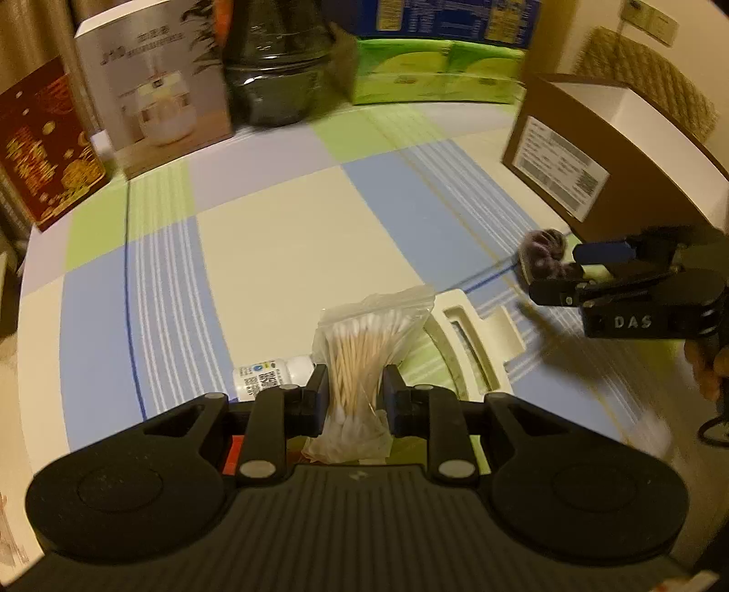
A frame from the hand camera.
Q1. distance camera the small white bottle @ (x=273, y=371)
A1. Somewhere near 18.2 centimeters.

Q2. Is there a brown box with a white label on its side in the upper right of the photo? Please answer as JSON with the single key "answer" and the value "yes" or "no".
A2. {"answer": "yes"}

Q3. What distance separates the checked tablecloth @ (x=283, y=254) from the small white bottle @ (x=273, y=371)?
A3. They're about 10.3 centimeters apart.

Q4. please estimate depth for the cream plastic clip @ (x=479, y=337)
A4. Its depth is about 19.7 centimeters.

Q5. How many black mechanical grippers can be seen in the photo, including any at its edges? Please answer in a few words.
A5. Two black grippers.

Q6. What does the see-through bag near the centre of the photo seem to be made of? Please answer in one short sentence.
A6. The bag seems to be made of clear plastic.

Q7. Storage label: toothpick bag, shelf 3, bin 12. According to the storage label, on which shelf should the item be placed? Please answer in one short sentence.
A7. The item should be placed on shelf 3.

